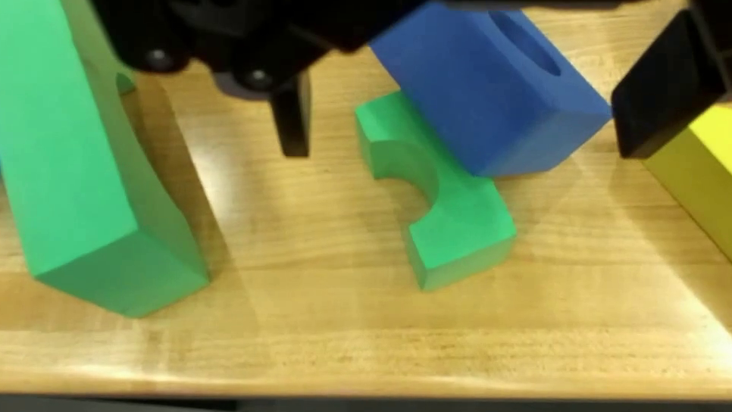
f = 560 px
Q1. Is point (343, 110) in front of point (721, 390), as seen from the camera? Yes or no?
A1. no

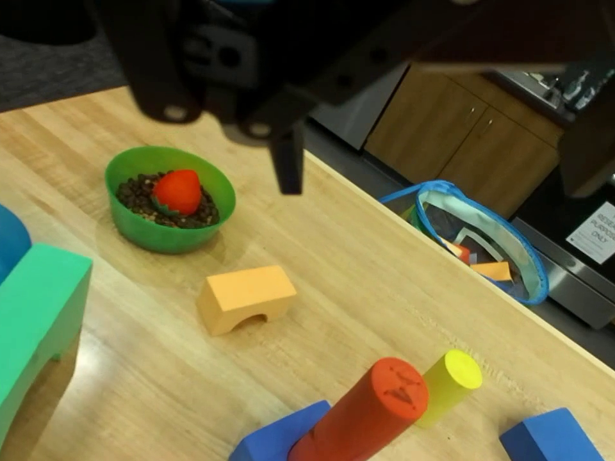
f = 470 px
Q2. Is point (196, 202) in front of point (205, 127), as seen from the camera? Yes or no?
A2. yes

